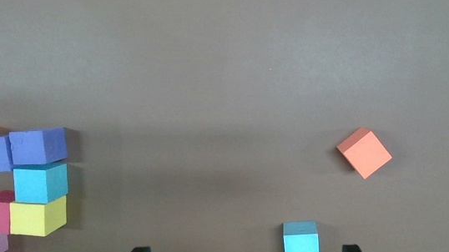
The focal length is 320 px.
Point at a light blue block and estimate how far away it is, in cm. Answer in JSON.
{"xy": [301, 235], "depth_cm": 57.1}
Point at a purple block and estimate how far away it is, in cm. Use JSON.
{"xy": [34, 147], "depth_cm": 55.7}
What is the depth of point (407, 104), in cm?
58.9
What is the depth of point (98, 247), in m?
0.645
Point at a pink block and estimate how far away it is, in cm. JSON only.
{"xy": [6, 195], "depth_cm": 60.4}
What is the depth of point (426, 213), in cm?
61.5
